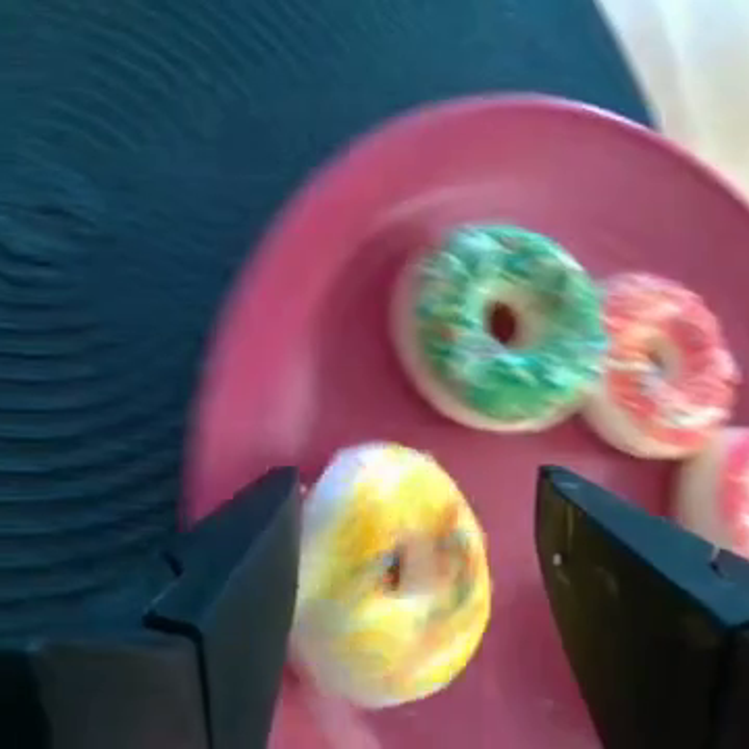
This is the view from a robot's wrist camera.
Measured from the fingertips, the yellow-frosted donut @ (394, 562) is 0.5 in away.
